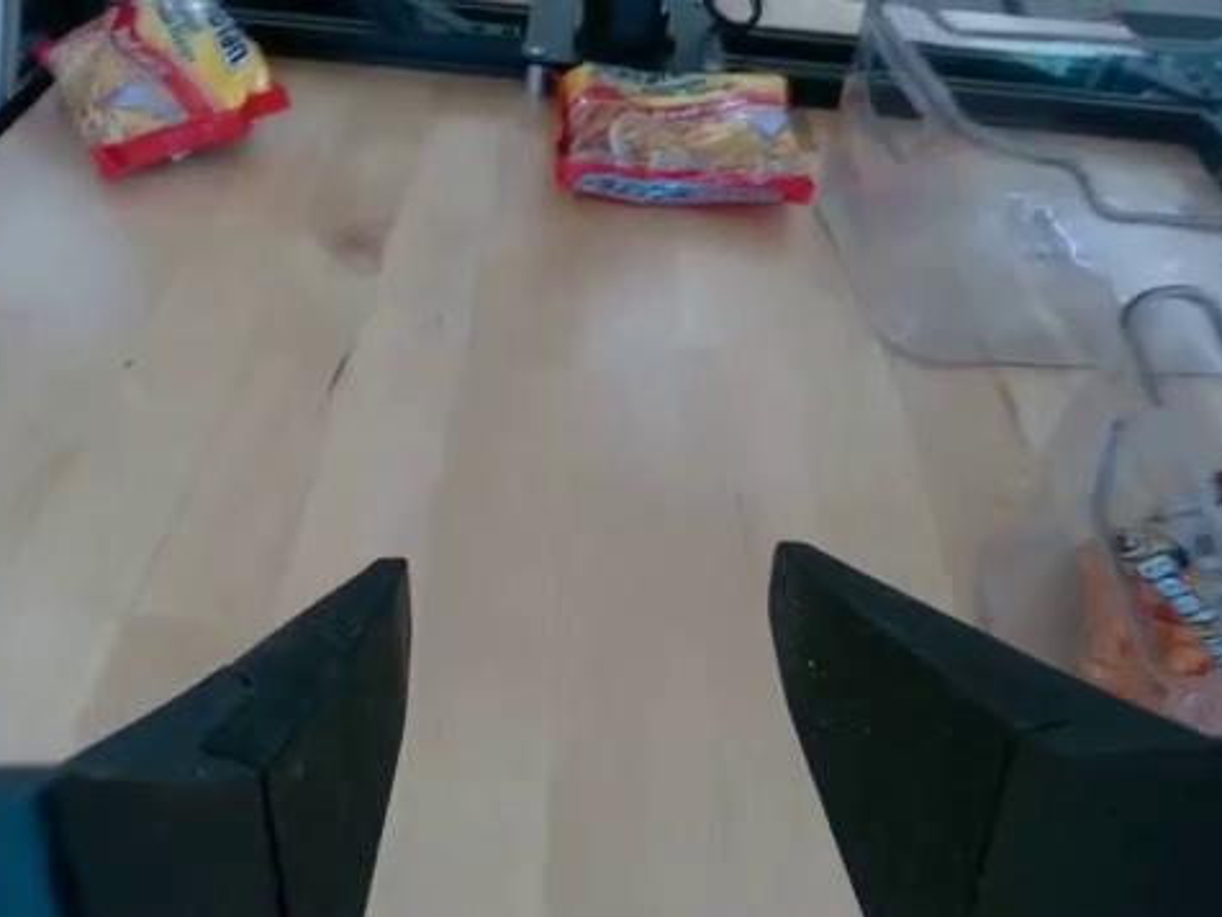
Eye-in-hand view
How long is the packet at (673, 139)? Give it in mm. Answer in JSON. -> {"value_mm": 127}
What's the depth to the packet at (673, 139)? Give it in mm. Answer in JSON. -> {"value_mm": 437}
